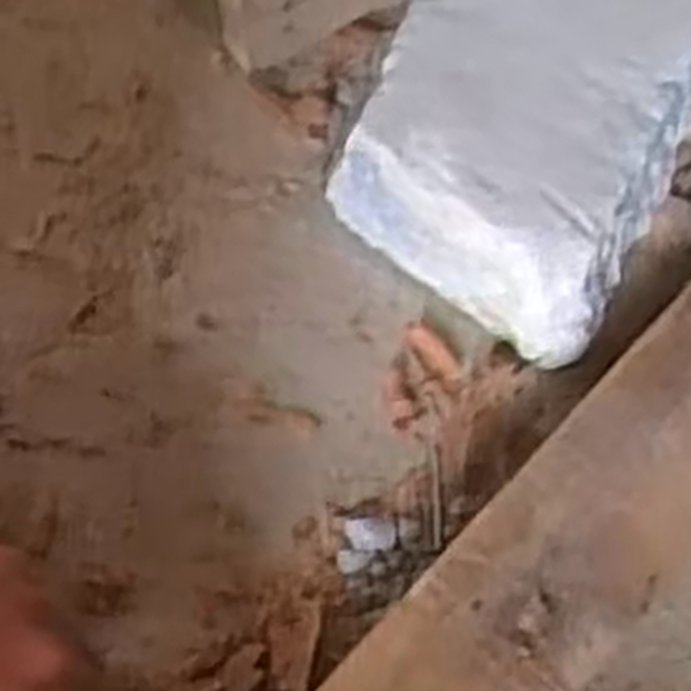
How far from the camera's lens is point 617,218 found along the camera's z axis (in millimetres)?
516

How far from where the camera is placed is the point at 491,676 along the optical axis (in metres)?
0.45

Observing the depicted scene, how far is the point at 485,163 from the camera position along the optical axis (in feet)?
1.69

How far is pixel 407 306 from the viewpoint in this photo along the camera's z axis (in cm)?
55.4

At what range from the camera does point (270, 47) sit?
0.59 meters

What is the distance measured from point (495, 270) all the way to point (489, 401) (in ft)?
0.16

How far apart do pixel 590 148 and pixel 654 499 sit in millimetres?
125

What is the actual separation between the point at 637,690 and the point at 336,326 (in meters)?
0.17

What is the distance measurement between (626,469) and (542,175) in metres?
0.11

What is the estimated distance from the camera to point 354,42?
60.5 cm

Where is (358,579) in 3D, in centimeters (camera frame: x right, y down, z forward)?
(0.5, 8.1, 49.7)

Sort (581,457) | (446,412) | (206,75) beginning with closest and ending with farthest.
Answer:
(581,457) < (446,412) < (206,75)

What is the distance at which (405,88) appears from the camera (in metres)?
0.52

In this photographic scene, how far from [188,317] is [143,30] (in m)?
0.14

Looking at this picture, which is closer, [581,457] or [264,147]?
[581,457]

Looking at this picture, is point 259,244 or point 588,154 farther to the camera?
point 259,244

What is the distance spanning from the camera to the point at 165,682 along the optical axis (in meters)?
0.48

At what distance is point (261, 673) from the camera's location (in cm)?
48.2

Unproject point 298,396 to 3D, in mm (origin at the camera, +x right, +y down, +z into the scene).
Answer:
(-17, 19, 534)

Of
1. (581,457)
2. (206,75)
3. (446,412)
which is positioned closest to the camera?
(581,457)

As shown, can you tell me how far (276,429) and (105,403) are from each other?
0.07 metres

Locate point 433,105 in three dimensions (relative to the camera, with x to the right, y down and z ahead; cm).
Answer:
(3.1, -8.5, 52.1)

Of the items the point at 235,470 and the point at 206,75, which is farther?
the point at 206,75
